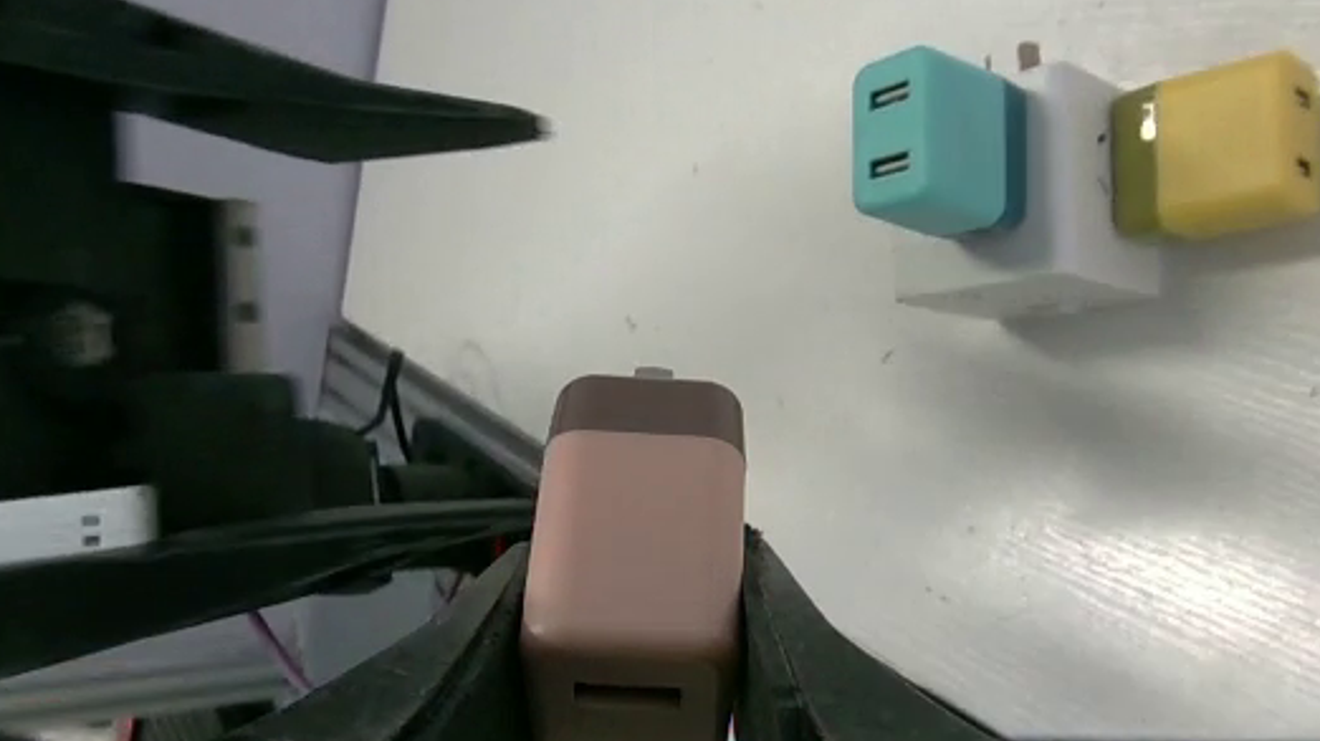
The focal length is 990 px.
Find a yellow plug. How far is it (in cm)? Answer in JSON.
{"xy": [1230, 142], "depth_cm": 25.0}
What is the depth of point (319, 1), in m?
0.74
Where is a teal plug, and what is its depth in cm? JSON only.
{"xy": [934, 142], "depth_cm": 24.2}
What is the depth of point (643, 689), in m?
0.12
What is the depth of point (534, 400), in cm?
57.9
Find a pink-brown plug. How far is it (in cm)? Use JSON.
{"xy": [633, 598], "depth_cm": 11.8}
